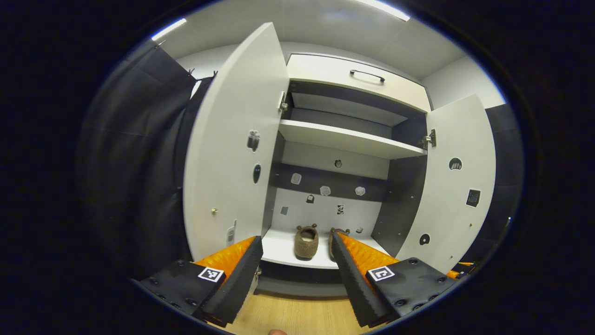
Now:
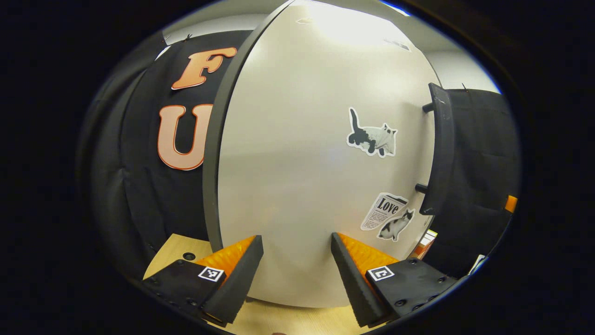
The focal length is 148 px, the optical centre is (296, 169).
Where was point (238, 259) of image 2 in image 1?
on the gripper
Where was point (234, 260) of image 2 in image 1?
on the gripper
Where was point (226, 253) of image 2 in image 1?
on the gripper
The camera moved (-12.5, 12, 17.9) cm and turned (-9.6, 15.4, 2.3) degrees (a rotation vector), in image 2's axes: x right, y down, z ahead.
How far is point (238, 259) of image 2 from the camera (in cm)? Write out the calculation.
Match in image 1: it moves with the camera, so can't triangulate
Depth by eye ≈ 8.9 cm
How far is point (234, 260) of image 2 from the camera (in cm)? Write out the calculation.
Match in image 1: it moves with the camera, so can't triangulate
Depth by eye ≈ 8.7 cm
